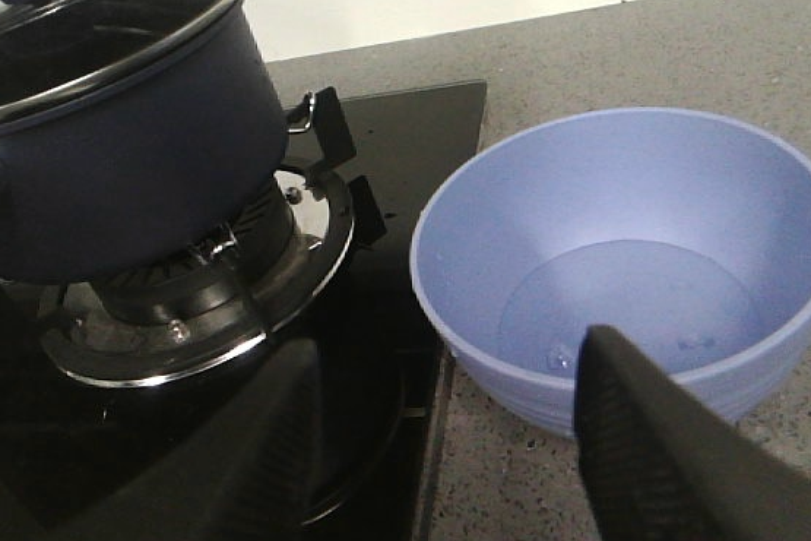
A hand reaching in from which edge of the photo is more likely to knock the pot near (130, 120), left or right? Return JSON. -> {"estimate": "left"}
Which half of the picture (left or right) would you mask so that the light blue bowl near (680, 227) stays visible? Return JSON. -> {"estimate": "left"}
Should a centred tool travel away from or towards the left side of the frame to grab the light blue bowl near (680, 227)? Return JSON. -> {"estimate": "away from"}
